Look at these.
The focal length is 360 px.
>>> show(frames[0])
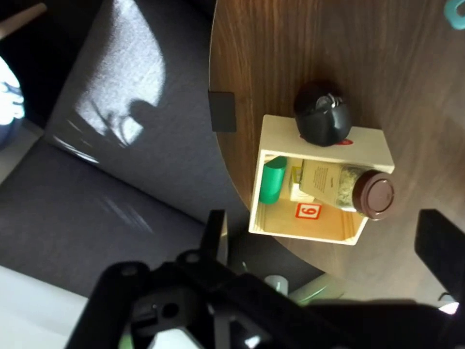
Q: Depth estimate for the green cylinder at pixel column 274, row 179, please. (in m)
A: 0.41
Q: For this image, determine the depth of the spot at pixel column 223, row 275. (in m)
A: 0.10
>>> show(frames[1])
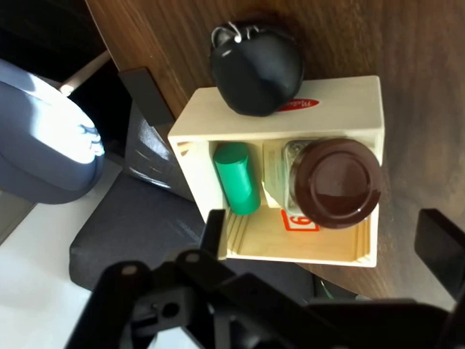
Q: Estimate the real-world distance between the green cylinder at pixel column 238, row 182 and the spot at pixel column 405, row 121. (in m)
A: 0.13
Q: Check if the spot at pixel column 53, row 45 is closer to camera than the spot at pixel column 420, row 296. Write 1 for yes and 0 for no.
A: 0
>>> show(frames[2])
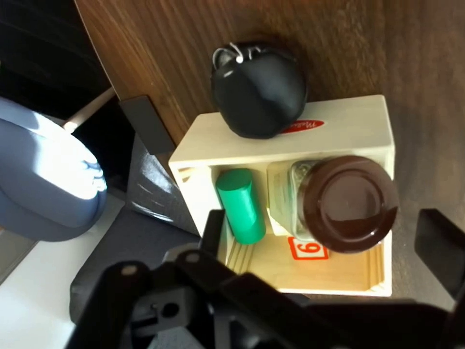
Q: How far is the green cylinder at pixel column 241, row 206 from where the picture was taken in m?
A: 0.28
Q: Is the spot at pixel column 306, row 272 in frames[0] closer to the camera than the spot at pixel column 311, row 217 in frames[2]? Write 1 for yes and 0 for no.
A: 0
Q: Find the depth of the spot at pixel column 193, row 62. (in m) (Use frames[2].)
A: 0.24
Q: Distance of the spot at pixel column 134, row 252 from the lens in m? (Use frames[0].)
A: 1.38
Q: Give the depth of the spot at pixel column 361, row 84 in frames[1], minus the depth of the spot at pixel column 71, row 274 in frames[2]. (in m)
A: -1.32
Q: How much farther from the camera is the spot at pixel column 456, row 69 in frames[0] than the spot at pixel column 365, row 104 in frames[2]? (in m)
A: 0.11
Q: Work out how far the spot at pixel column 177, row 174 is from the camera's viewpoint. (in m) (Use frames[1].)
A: 1.32
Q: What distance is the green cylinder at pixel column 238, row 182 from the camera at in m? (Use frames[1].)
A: 0.29
